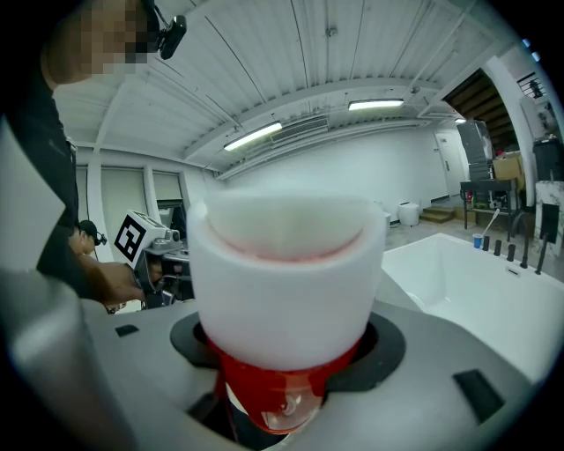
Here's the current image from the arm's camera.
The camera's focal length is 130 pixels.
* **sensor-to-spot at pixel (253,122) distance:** 2.19 m
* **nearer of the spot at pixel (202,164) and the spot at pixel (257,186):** The spot at pixel (202,164)
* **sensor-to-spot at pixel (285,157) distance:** 3.30 m
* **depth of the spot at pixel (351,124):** 2.85 m
